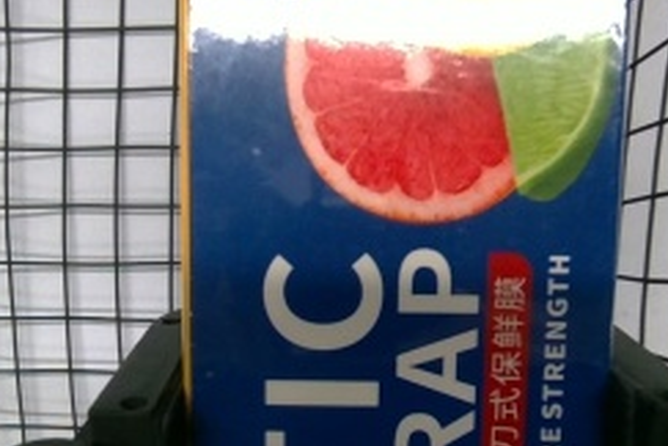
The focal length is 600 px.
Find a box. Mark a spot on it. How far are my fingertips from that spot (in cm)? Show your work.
Where the fingertips would meet: pixel (370, 337), depth: about 11.2 cm
Box: pixel (402, 130), depth: about 6.1 cm
Forward = object depth - fingertip depth = 6.1 - 11.2 = -5.1 cm
Right of the fingertips: about -0.1 cm
Down from the fingertips: about -2.4 cm
Distance = sqrt(forward^2 + right^2 + down^2) = sqrt((-5.1)^2 + (-0.1)^2 + (-2.4)^2) = 5.6 cm
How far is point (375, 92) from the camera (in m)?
0.06
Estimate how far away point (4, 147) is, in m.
0.14
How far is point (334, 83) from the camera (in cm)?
6.0
